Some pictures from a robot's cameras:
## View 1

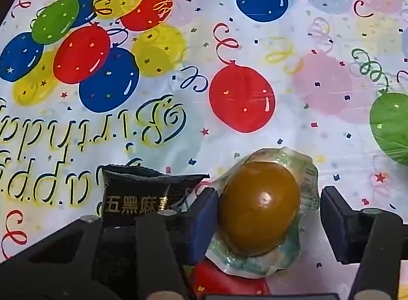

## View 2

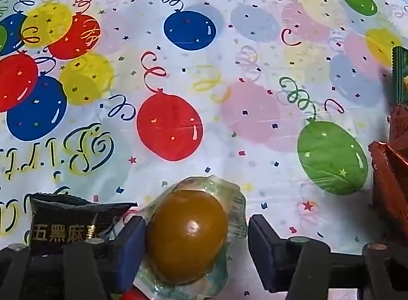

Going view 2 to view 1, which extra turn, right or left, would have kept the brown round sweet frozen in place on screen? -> right
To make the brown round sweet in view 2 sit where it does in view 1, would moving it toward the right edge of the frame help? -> yes
